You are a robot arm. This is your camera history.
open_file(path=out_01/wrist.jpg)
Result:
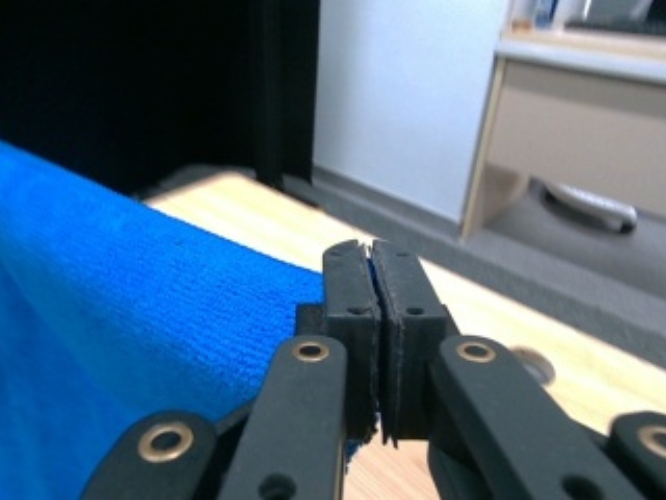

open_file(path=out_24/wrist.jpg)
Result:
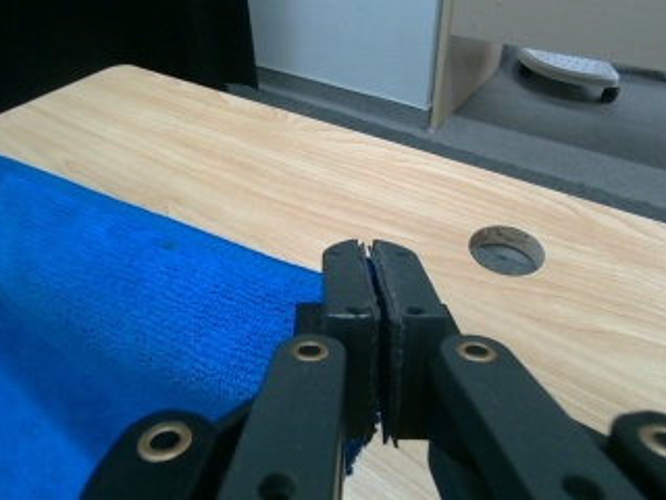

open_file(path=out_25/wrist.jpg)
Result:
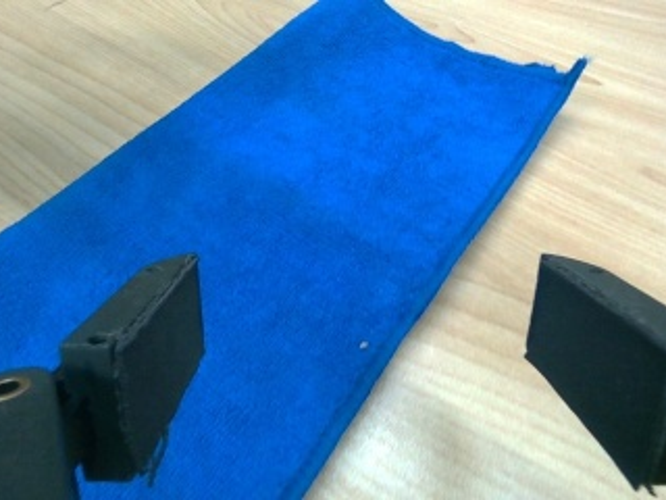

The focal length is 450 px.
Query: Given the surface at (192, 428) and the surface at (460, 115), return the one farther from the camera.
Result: the surface at (460, 115)
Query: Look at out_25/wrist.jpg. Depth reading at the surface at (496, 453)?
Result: 14 cm
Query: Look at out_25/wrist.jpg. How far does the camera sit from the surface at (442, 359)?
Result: 15 cm
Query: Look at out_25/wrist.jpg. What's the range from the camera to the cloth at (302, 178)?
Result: 19 cm
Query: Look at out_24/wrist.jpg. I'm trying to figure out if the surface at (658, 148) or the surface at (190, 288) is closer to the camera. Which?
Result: the surface at (190, 288)
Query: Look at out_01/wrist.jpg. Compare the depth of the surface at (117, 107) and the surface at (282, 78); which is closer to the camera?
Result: the surface at (117, 107)
